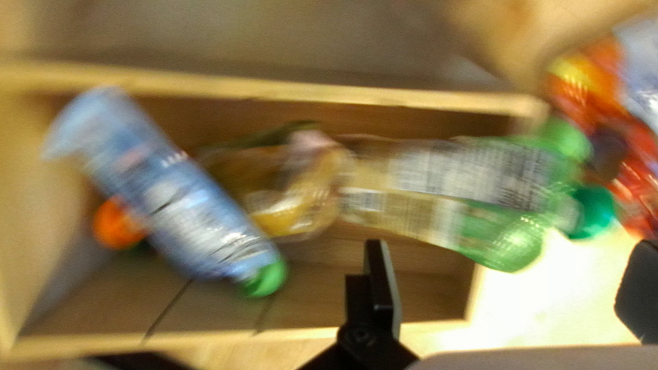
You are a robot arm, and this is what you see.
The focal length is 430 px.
What length does the blue pouch have? Report lengths in centimetres. A rough figure will do. Answer: 15
what is distance of the blue pouch to the camera
Report lengths in centimetres. A rough figure will do. Answer: 22
Say the depth of the larger wooden box. Report lengths in centimetres. A rough figure will do. Answer: 19
